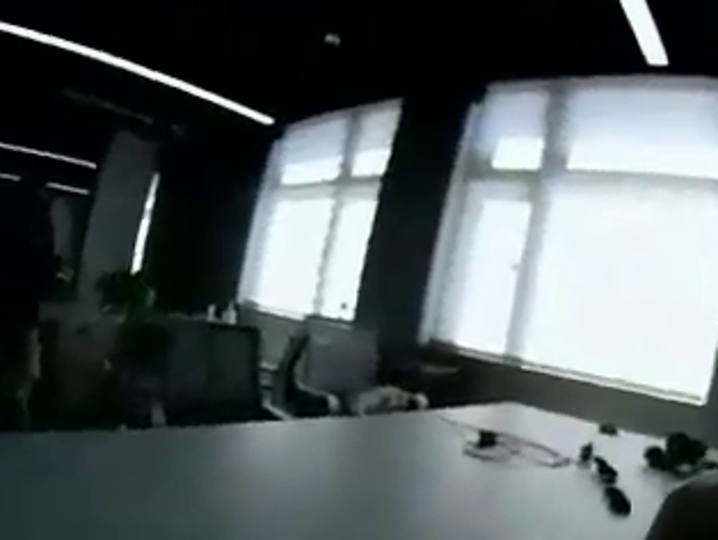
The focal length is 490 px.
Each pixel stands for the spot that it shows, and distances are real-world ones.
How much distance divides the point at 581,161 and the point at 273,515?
99.14 inches

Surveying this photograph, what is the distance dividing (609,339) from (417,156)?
1843mm

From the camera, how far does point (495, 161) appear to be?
2.949 meters

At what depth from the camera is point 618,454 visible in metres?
1.209

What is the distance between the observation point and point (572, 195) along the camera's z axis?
2512 millimetres

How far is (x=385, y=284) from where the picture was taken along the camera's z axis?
3.289m

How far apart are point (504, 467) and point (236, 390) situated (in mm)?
1412

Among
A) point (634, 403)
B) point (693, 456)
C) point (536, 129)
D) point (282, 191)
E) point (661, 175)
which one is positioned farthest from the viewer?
point (282, 191)

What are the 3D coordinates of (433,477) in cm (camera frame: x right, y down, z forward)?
(13.5, 41.0, 89.9)

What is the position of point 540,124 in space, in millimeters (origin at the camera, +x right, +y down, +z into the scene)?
(1046, -927, 2762)

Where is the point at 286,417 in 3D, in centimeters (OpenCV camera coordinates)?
(-35.5, 64.6, 215.6)

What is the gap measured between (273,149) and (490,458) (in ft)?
14.204

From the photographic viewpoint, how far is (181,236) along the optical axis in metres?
5.768

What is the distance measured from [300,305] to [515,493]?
3.307 meters

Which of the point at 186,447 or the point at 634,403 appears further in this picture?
the point at 634,403

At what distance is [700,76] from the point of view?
2.047 m

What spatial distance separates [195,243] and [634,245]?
467.7 centimetres

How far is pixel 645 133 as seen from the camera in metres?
2.260

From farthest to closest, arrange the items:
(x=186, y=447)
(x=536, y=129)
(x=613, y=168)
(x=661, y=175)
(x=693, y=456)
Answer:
(x=536, y=129) → (x=613, y=168) → (x=661, y=175) → (x=693, y=456) → (x=186, y=447)

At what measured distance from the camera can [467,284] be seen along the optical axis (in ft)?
9.510

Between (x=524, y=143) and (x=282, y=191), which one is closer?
(x=524, y=143)

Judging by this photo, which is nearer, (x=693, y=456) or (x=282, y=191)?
(x=693, y=456)

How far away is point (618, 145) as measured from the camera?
2.366 m
